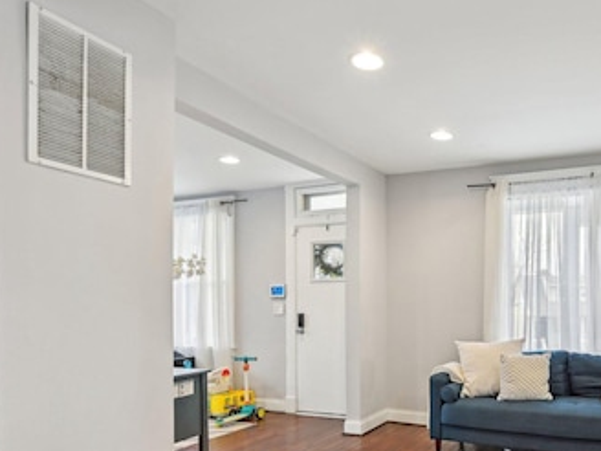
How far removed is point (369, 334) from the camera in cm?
493

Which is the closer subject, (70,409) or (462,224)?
(70,409)

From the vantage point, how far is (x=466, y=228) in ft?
16.2

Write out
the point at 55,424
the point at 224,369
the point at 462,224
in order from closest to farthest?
the point at 55,424, the point at 462,224, the point at 224,369

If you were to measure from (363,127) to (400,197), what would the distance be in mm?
1493

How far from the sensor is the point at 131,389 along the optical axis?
2.44 m

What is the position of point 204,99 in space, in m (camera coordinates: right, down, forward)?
(-0.52, -0.71, 3.29)

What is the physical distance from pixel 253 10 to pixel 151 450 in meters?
2.07

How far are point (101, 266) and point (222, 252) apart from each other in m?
4.22

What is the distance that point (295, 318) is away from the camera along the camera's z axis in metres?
5.99

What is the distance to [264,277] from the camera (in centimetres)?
637

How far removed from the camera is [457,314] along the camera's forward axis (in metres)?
4.90

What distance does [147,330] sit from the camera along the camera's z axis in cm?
254

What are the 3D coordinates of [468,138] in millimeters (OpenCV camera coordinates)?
(1376, -708, 4176)

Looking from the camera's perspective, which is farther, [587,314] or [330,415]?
[330,415]

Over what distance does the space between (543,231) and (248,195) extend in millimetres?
3525

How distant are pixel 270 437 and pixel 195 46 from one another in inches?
135

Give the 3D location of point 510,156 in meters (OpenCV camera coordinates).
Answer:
(1.94, -0.64, 4.63)

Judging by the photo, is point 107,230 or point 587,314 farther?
point 587,314

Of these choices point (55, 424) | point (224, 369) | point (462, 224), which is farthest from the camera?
point (224, 369)

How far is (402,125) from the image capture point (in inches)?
156

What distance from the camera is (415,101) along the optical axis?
351 centimetres

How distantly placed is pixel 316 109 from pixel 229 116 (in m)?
0.62
